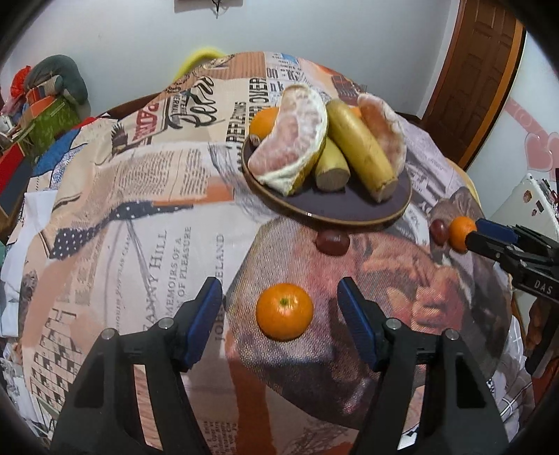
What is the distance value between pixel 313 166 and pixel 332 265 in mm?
93

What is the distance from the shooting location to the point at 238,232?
0.165 m

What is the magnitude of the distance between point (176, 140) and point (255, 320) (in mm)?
221

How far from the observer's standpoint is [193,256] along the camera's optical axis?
0.146m

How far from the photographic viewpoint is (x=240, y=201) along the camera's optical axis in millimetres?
185

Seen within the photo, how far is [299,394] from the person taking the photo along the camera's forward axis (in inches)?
3.78

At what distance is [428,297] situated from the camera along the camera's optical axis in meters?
0.137

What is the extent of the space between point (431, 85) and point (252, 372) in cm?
255.9

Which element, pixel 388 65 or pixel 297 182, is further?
pixel 388 65

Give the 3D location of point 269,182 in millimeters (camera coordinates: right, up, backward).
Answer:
(-9, 37, -182)

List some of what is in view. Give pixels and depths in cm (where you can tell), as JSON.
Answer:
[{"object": "newspaper-print cloth", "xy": [140, 210], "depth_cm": 16.1}, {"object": "wooden door", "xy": [482, 77]}, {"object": "dark round plate", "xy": [353, 210], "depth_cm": 19.1}, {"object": "mandarin", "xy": [285, 312], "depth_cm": 10.9}]

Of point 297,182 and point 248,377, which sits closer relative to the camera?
point 248,377

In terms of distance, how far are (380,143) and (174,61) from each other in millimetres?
1421

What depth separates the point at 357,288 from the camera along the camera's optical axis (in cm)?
10.1

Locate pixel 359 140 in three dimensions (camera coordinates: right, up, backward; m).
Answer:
(0.074, 0.080, -0.181)

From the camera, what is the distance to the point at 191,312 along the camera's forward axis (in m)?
0.083

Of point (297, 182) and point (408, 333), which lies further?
point (297, 182)

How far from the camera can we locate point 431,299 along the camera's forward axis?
13.6 cm
